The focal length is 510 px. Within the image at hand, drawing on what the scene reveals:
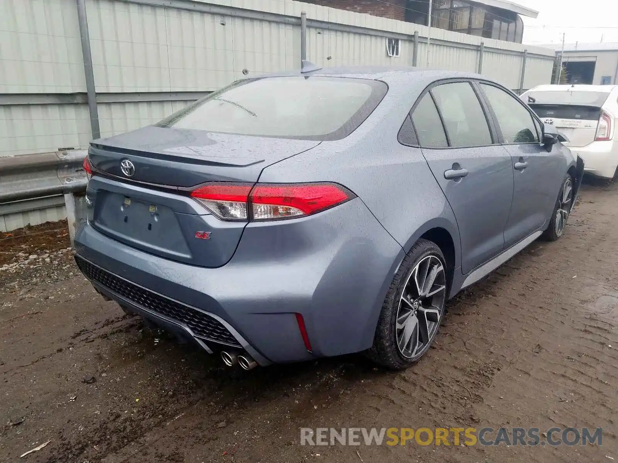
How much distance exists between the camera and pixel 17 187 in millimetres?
4129

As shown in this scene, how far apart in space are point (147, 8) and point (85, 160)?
4.01 m

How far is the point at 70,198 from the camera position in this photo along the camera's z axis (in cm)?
395

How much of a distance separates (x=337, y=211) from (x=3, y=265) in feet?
11.2

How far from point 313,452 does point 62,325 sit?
2.03m

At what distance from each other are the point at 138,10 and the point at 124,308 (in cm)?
461

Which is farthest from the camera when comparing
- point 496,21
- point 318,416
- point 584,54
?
point 584,54

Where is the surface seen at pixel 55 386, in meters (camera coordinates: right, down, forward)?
(-1.35, 0.82, 2.69)

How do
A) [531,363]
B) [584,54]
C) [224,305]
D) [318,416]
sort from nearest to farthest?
1. [224,305]
2. [318,416]
3. [531,363]
4. [584,54]

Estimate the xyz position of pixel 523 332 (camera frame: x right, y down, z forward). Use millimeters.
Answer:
(1401, 663, 3305)

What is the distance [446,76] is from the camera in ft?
10.6

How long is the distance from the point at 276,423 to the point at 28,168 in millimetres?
3105

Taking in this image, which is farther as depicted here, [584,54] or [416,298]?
[584,54]

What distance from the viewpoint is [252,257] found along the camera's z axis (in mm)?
2111

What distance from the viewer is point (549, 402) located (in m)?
2.57

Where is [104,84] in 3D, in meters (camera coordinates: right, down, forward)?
(-2.37, -1.70, 5.83)

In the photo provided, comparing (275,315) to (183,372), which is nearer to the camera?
(275,315)

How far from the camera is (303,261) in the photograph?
6.91 feet

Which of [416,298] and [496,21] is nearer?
[416,298]

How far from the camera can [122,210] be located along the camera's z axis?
2.48 metres

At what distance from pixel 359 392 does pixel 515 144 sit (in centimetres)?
225

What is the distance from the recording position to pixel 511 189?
11.8ft

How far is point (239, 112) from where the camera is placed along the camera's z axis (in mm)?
2912
